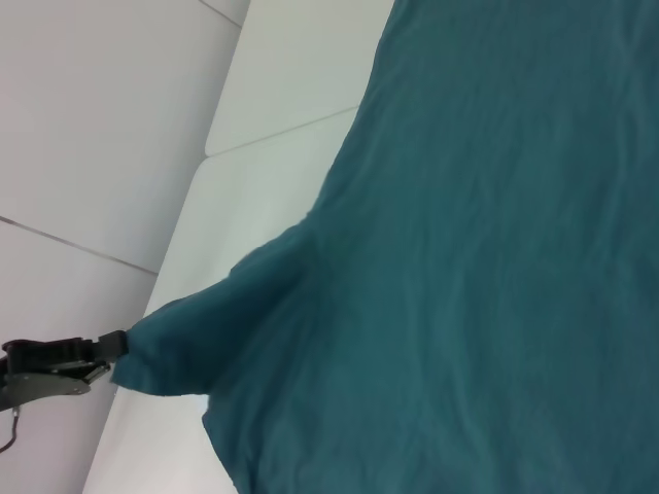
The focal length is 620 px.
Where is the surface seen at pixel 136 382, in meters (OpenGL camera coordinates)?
(-0.176, -0.117, -0.555)

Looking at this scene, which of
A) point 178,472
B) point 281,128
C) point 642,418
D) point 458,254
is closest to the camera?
point 642,418

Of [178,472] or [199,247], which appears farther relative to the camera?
[199,247]

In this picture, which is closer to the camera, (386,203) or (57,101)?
(386,203)

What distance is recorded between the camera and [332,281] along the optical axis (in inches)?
19.80

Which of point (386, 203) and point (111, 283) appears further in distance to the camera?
point (111, 283)

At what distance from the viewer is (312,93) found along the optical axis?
26.11 inches

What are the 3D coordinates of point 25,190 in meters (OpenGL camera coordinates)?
(-0.376, 0.071, -0.763)

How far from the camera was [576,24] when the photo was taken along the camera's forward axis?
405 mm

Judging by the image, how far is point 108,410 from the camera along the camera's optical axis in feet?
2.696

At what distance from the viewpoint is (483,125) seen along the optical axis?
43.8 centimetres

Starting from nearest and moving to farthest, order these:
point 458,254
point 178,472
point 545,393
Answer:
point 545,393
point 458,254
point 178,472

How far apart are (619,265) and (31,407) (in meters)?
0.719

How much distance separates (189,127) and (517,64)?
1.824 ft

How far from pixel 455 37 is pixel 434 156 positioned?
107 mm

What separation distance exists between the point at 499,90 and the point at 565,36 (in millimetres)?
53

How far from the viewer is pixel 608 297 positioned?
1.050ft

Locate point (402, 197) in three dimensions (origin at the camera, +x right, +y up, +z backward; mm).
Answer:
(51, 41, -479)

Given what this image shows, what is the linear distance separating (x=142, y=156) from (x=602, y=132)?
2.095ft

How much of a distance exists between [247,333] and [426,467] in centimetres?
23.3

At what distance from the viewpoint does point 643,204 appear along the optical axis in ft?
1.060

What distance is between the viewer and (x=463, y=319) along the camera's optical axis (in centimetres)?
38.8

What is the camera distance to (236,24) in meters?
0.921
